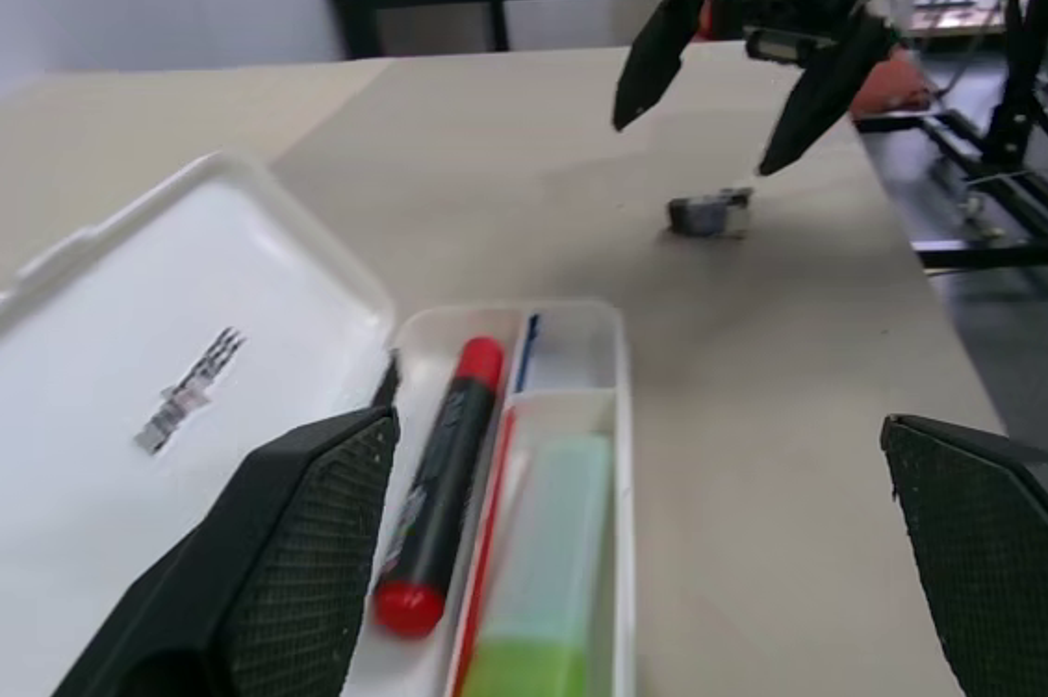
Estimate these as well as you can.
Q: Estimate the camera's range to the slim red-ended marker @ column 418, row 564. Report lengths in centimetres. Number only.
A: 17.5
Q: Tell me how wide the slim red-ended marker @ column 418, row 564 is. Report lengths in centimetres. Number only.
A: 1.6
